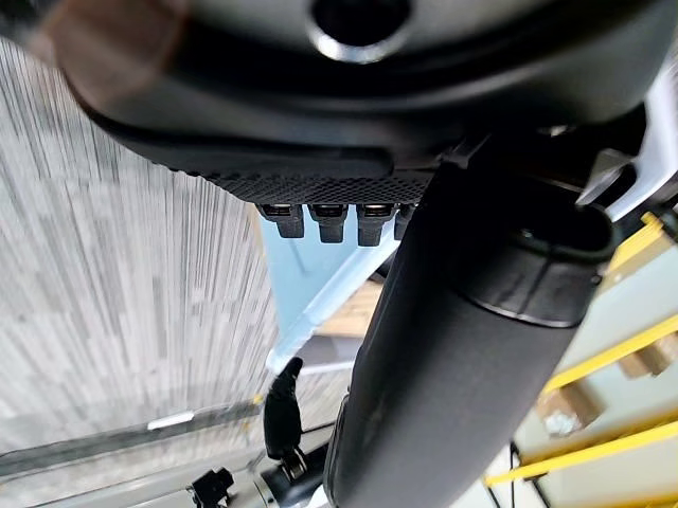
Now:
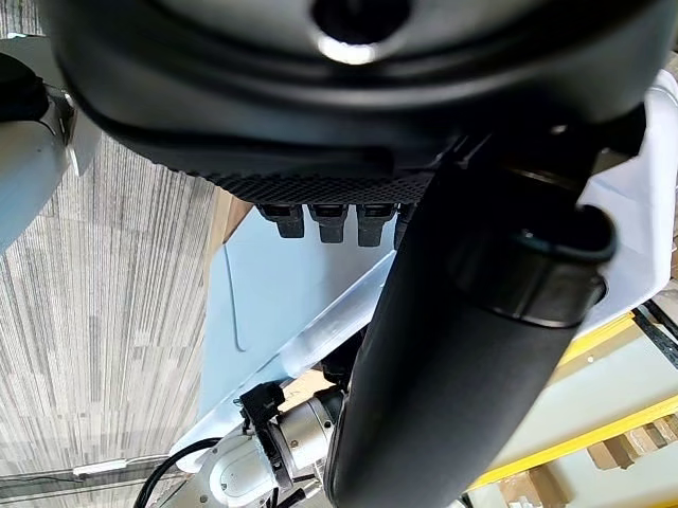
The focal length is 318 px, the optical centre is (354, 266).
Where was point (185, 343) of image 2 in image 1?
[235, 297]
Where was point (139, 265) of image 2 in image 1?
[191, 223]
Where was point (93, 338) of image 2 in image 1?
[157, 298]
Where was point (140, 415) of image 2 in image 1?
[201, 368]
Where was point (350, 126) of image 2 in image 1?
on the gripper
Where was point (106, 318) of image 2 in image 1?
[166, 277]
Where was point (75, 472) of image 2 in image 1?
[149, 426]
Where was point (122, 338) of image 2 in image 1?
[181, 296]
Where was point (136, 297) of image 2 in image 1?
[190, 256]
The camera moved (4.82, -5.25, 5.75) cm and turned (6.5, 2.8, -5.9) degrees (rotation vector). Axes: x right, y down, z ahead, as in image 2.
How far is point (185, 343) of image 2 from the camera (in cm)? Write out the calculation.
Same point in image 1: (235, 297)
Lens distortion: small
Corrected for the turn = (235, 297) rotated by (-6.5, -2.8, 5.9) degrees = (210, 321)
Parallax in x = 210 - 185 = 25 px
Pixels from centre = 210 - 354 = -144 px
Depth = (focal length * move right - pixels from centre * move ahead) / parallax = (318 * 4.82 - (-144) * 5.75) / 25 = (1532.76 - (-828)) / 25 = 2360.76 / 25 = 94.4 cm
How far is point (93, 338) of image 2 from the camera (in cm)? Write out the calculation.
Same point in image 1: (157, 298)
Lens distortion: small
Corrected for the turn = (157, 298) rotated by (-6.5, -2.8, 5.9) degrees = (127, 314)
Parallax in x = 127 - 93 = 34 px
Pixels from centre = 127 - 354 = -227 px
Depth = (focal length * move right - pixels from centre * move ahead) / parallax = (318 * 4.82 - (-227) * 5.75) / 34 = (1532.76 - (-1305.25)) / 34 = 2838.01 / 34 = 83.5 cm
